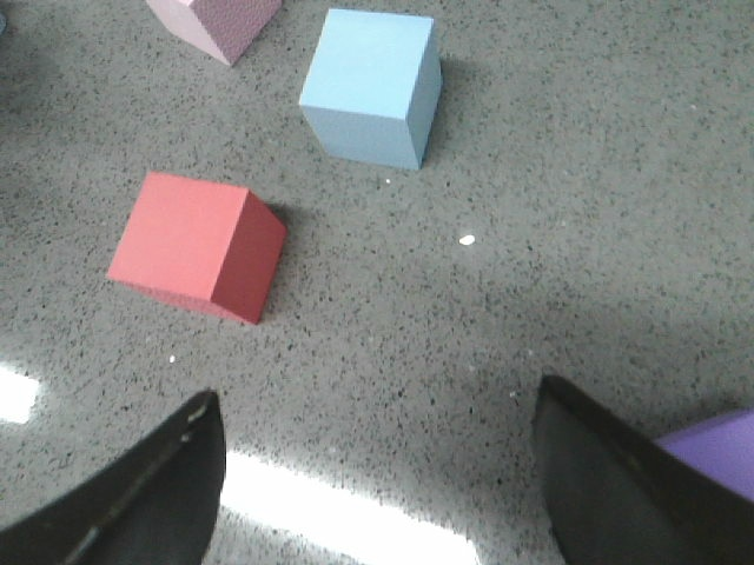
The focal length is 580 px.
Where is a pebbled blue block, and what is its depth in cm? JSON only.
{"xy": [374, 86], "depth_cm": 29.7}
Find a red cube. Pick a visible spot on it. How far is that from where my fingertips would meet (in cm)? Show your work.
Where the fingertips would meet: pixel (388, 428), depth ≈ 11.7 cm
Red cube: pixel (198, 246), depth ≈ 29.2 cm
Forward = object depth - fingertip depth = 29.2 - 11.7 = 17.5 cm
Right of the fingertips ≈ -9.1 cm
Down from the fingertips ≈ -4.3 cm
Total distance = sqrt(forward^2 + right^2 + down^2) = sqrt(17.5^2 + (-9.1)^2 + (-4.3)^2) = 20.2 cm
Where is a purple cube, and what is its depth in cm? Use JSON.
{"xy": [713, 452], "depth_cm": 22.2}
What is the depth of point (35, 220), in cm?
39.0
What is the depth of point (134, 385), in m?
0.341
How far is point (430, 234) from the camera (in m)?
0.334
